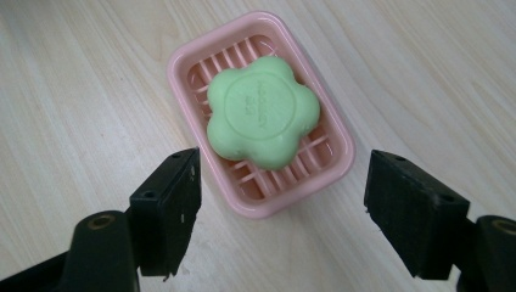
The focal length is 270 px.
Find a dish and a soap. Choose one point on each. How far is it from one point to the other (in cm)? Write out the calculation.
Dish: at (183, 60), depth ≈ 17.1 cm
Soap: at (263, 113), depth ≈ 14.2 cm
Gap across the image ≈ 6.4 cm
Depth gap = 17.1 - 14.2 = 2.9 cm
Distance = √(gap across the image² + depth gap²) = √(6.4² + 2.9²) = 7.0 cm
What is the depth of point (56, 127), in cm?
20.2
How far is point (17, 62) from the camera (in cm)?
21.2
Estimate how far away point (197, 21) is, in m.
0.211
